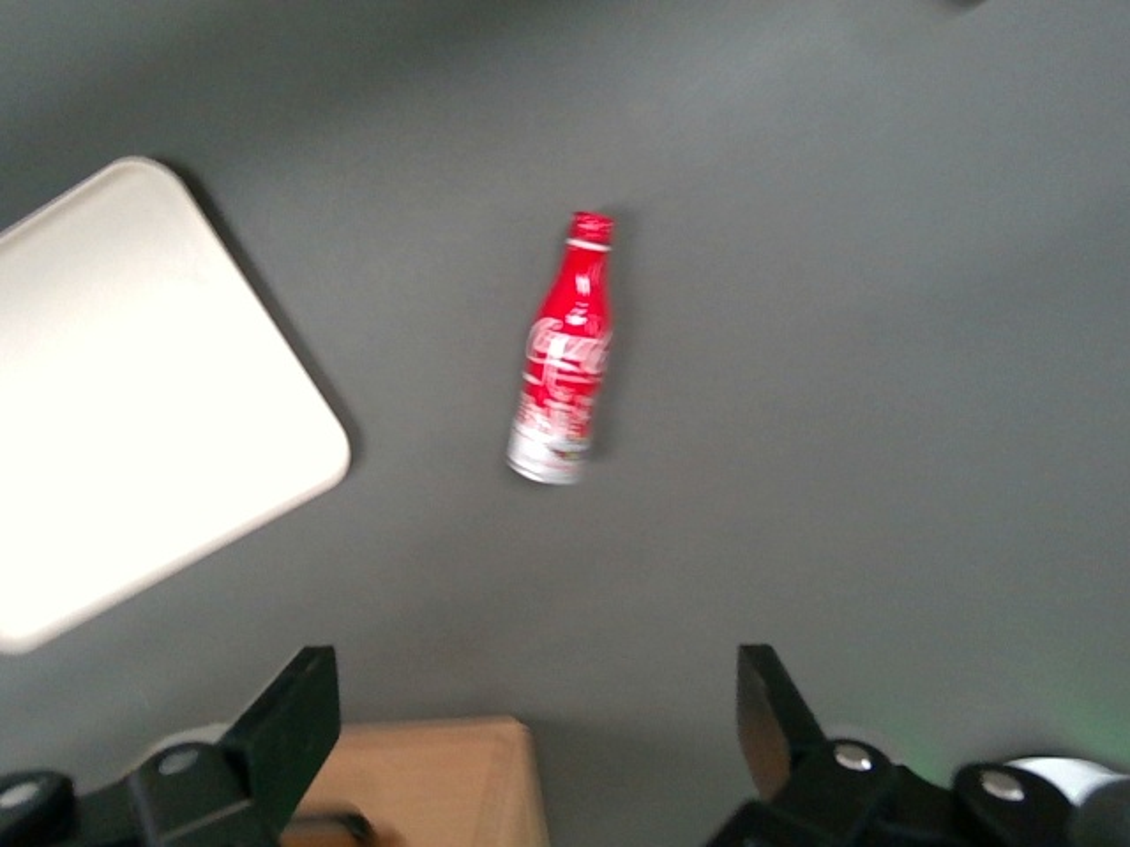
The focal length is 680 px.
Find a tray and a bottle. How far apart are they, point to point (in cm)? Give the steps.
Tray: at (142, 389), depth ≈ 51.4 cm
Bottle: at (567, 352), depth ≈ 46.3 cm
Difference across the image ≈ 32.6 cm
Depth difference = 51.4 − 46.3 = 5.1 cm
Total distance = √(difference across the image² + depth difference²) = √(32.6² + 5.1²) = 33.0 cm
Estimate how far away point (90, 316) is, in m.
0.500
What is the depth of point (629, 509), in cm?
54.2
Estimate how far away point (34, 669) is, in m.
0.583
